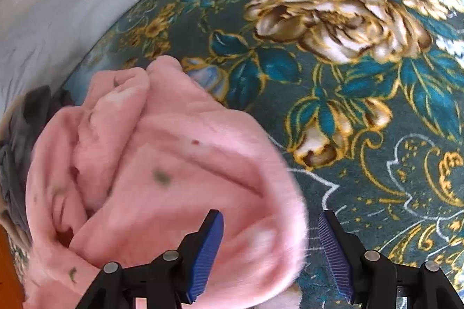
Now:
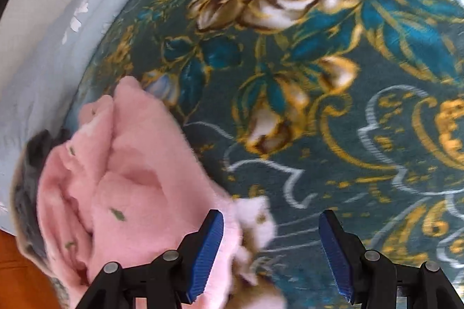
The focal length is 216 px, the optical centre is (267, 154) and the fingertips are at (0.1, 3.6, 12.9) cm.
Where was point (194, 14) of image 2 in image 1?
[252, 17]
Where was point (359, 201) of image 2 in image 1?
[377, 216]
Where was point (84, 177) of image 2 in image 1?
[97, 149]
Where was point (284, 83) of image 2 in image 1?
[335, 111]
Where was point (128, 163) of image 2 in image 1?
[163, 146]
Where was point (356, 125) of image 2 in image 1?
[384, 158]
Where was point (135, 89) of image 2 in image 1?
[179, 72]
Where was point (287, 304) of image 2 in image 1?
[303, 299]
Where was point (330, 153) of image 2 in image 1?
[363, 176]
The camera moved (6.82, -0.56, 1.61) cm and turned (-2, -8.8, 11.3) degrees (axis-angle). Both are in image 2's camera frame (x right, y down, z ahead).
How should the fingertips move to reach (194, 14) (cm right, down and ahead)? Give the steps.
In image 1: (252, 17)
Lens distortion: too large to triangulate
Depth by eye: about 20.3 cm
Right of the camera: about -8.6 cm
Down from the camera: about -16.4 cm
From the fingertips = (right, down, depth) - fingertips = (-8.6, -16.4, 20.3) - (0.1, 3.6, 12.9) = (-8.7, -20.0, 7.4) cm
Would the fingertips close on that exact spot? no
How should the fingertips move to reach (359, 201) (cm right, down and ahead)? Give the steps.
In image 1: (377, 216)
Lens distortion: too large to triangulate
Depth by eye: about 13.6 cm
Right of the camera: about 6.3 cm
Down from the camera: about 3.2 cm
From the fingertips = (right, down, depth) - fingertips = (6.3, 3.2, 13.6) - (0.1, 3.6, 12.9) = (6.2, -0.4, 0.7) cm
Would the fingertips close on that exact spot? no
